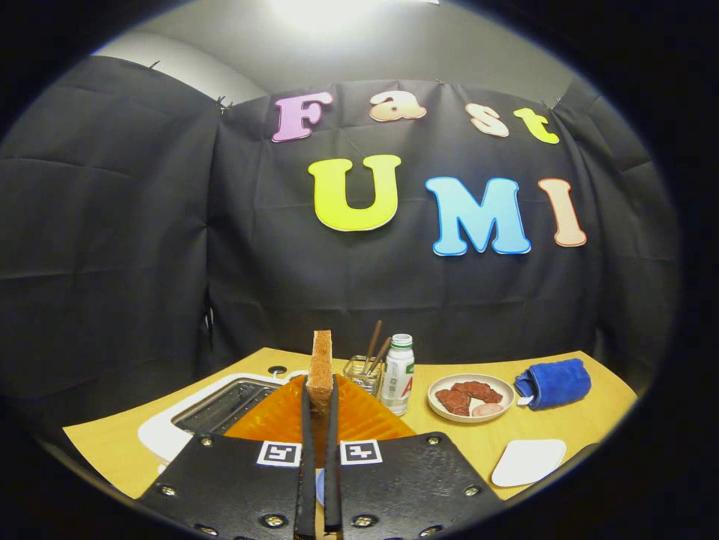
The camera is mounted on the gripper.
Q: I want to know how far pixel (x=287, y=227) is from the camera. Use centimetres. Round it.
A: 75
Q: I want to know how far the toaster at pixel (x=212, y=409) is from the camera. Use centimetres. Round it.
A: 19
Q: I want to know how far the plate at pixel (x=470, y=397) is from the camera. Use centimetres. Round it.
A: 41
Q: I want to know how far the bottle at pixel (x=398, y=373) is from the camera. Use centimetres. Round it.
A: 37
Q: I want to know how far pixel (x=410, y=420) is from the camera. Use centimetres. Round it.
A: 37
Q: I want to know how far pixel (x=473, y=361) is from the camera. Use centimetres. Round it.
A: 67
